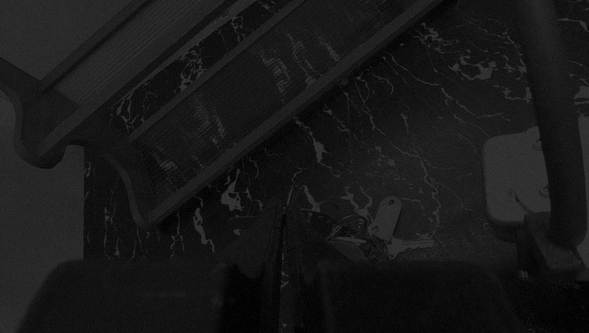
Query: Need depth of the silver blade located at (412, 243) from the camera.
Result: About 27.2cm.
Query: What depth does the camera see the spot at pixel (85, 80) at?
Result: About 34.7cm.
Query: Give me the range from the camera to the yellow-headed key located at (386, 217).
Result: About 28.3cm.
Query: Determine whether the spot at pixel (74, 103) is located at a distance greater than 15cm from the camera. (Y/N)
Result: Y.
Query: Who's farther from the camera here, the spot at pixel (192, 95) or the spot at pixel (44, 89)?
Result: The spot at pixel (192, 95).
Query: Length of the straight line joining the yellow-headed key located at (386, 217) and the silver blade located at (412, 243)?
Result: About 3.2cm.
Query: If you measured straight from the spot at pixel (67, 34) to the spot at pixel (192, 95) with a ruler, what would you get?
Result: About 20.3cm.
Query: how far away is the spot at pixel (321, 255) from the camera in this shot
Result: About 8.0cm.
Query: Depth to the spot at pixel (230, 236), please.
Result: About 35.5cm.
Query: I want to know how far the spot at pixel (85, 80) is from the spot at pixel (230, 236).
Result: About 24.9cm.
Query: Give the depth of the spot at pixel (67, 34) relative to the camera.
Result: About 44.9cm.
